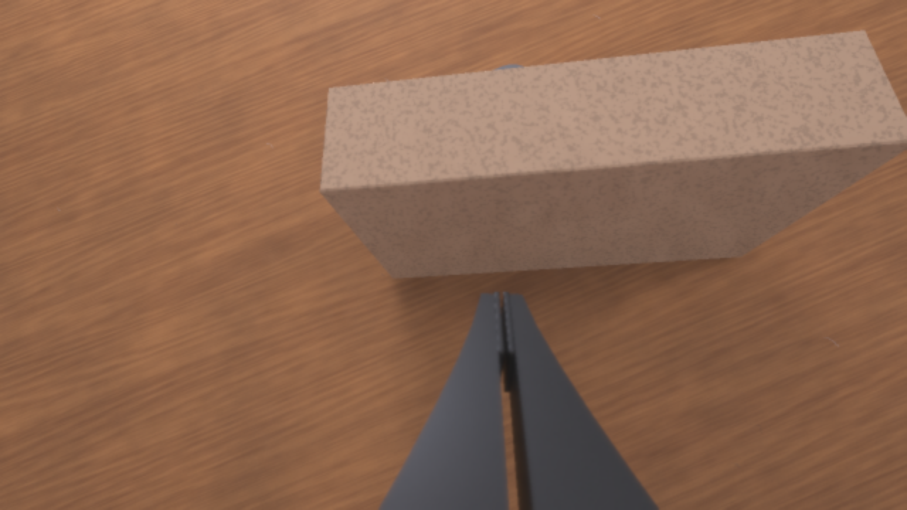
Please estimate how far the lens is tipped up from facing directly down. About 21°.
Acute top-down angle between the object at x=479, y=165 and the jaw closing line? About 3°.
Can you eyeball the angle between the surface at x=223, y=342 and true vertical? About 90°.
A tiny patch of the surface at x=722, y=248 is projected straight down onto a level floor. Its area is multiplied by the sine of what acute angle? About 0°.
